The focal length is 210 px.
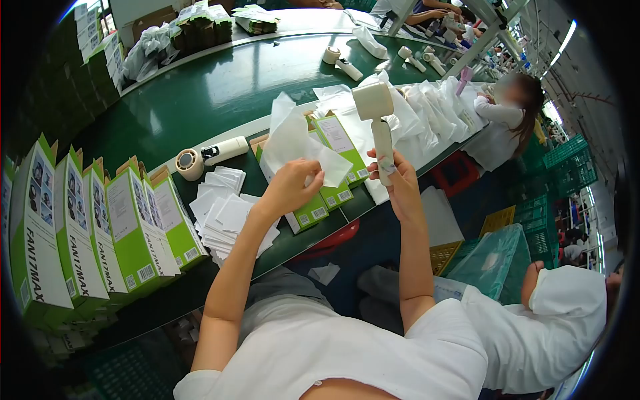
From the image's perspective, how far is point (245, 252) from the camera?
0.302 meters

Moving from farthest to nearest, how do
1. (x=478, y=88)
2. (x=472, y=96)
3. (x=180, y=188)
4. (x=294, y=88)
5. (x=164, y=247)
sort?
(x=478, y=88), (x=472, y=96), (x=294, y=88), (x=180, y=188), (x=164, y=247)

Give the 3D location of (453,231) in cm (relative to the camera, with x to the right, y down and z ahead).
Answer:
(116.8, 22.4, 149.6)

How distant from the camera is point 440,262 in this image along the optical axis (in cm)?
111.3

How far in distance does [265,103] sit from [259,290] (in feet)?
1.628

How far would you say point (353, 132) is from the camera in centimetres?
51.9

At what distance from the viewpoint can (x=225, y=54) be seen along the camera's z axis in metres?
0.577

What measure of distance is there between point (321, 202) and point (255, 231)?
141mm

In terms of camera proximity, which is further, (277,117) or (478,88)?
(478,88)

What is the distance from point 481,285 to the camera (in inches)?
21.00

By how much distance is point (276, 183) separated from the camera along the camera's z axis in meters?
0.317

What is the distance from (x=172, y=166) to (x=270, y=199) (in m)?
0.285

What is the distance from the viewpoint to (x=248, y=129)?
45.6 centimetres

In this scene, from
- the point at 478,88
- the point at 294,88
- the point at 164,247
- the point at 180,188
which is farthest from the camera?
the point at 478,88

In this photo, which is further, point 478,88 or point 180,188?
point 478,88

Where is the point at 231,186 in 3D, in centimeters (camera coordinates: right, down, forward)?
(-17.6, -3.9, 39.3)

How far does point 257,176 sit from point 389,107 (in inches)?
12.00

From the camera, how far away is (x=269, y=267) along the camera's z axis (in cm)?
41.2

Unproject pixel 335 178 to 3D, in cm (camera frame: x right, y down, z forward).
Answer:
(3.2, -5.2, 38.4)

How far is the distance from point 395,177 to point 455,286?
0.488 meters

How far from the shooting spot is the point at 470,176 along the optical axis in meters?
1.142

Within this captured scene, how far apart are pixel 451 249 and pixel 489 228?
92.8cm

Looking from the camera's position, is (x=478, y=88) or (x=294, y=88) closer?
(x=294, y=88)
